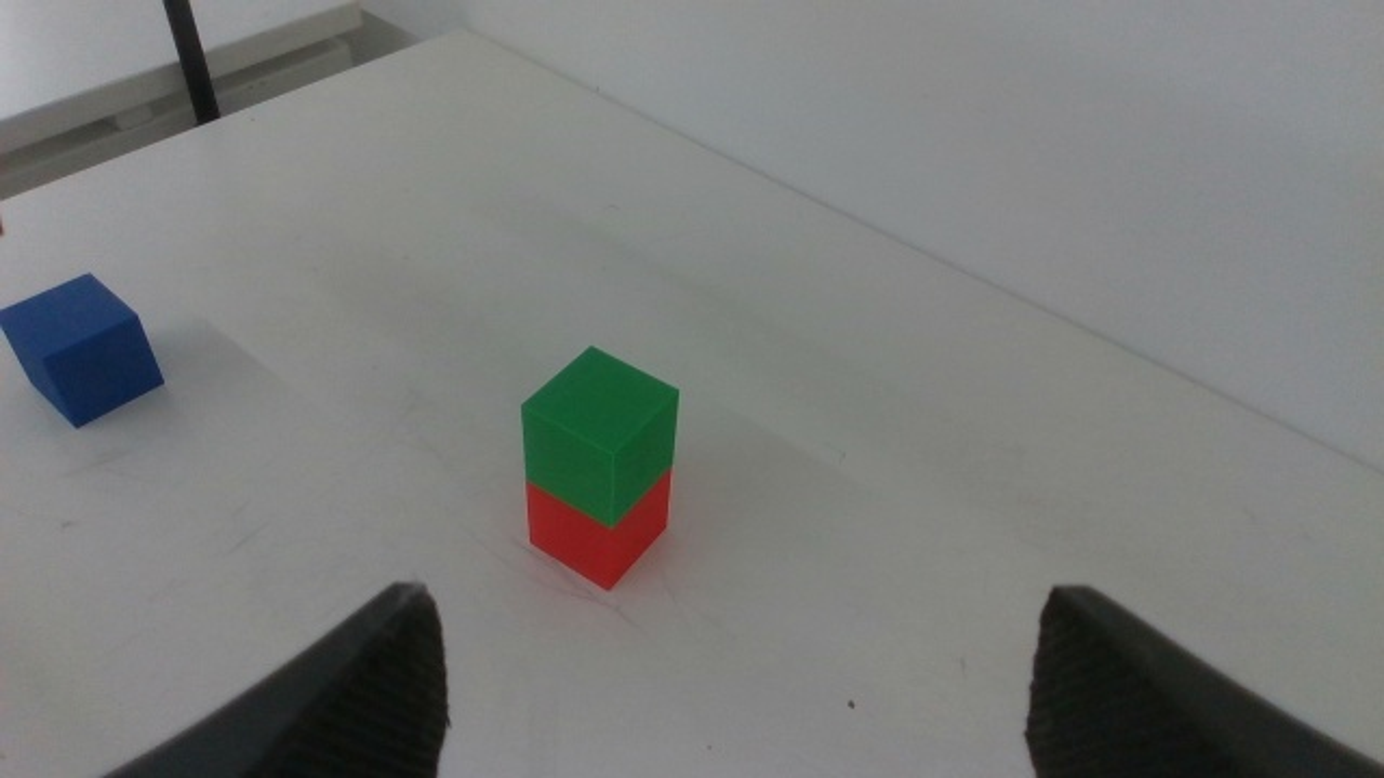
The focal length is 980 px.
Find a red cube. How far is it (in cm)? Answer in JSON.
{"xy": [602, 532], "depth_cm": 45.0}
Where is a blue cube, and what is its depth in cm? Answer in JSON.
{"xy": [81, 349], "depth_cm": 50.8}
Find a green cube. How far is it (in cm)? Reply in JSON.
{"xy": [602, 435], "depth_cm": 41.5}
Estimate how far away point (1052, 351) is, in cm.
63.8
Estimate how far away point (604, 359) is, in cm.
44.7
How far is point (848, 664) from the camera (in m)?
0.46
